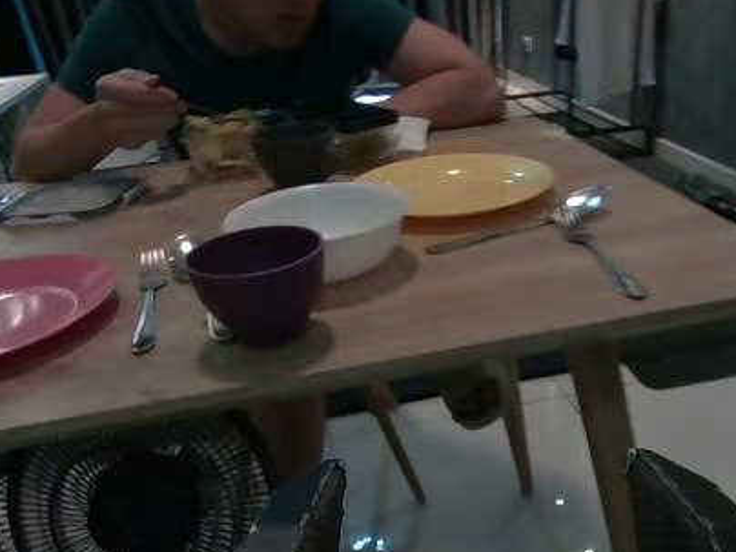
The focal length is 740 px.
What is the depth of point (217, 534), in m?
0.855
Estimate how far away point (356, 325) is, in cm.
57.0
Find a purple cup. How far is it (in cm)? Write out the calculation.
Location: (270, 286)
Opposite edges: (194, 286), (319, 286)
Span in the image = 319 - 194 = 125 px
Actual span ≈ 8.6 cm
Distance from the camera = focal length * actual span / span in the image = 740 * 8.6 / 125 = 50.9 cm
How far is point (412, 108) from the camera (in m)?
1.073
